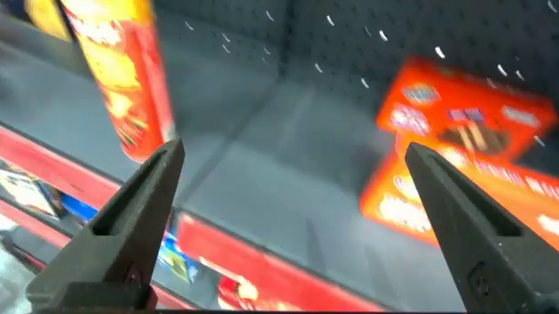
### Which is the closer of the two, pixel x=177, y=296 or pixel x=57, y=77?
Pixel x=57, y=77

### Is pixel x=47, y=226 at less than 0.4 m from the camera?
Nope

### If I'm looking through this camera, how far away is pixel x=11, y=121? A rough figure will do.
0.37 m

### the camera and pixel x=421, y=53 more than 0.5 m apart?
Nope

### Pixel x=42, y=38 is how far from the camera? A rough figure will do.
0.50 m

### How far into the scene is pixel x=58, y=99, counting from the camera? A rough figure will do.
0.40 m

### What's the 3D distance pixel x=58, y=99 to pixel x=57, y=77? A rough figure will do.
0.06 m

